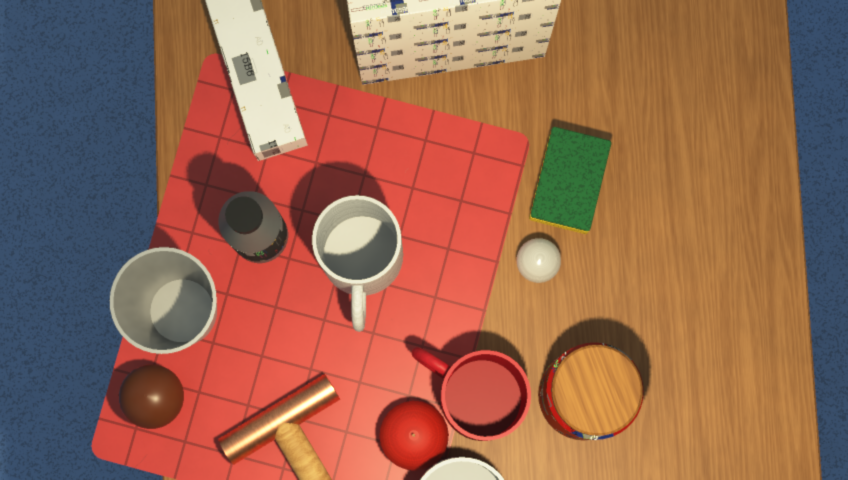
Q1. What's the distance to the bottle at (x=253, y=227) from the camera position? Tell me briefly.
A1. About 131 cm from the camera.

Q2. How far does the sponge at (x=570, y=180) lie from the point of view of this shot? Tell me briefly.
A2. Approximately 143 cm.

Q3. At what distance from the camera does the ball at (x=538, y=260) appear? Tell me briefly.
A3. 140 cm from the camera.

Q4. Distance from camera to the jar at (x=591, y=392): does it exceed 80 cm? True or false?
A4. True.

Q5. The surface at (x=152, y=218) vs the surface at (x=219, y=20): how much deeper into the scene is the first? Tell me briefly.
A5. The surface at (x=152, y=218) is farther by 91 cm.

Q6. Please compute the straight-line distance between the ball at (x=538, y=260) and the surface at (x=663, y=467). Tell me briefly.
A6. They're about 22 cm apart.

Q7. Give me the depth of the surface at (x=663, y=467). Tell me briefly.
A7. 142 cm or so.

